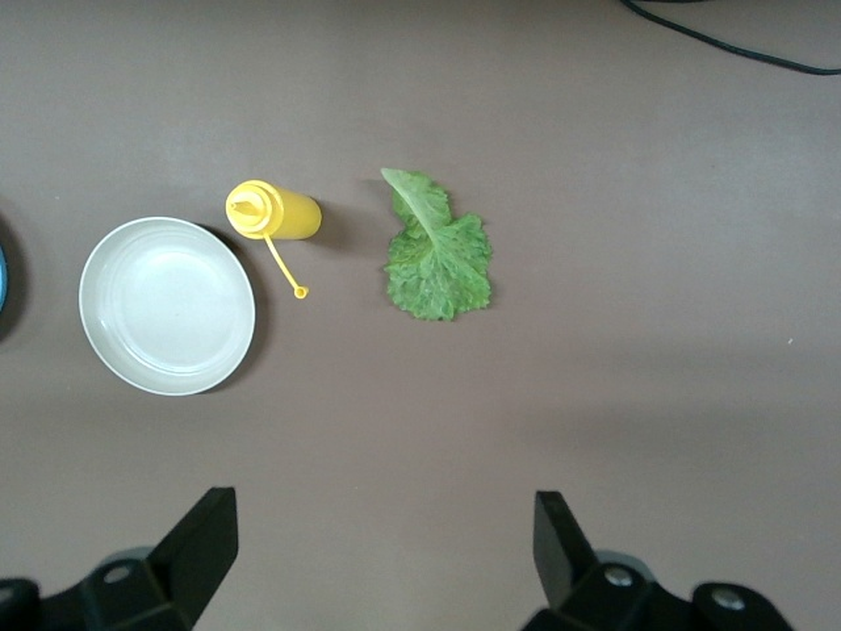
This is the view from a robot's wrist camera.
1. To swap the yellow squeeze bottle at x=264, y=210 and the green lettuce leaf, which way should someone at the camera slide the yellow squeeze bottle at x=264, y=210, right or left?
Right.
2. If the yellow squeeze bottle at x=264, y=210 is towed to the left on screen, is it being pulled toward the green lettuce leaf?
No.
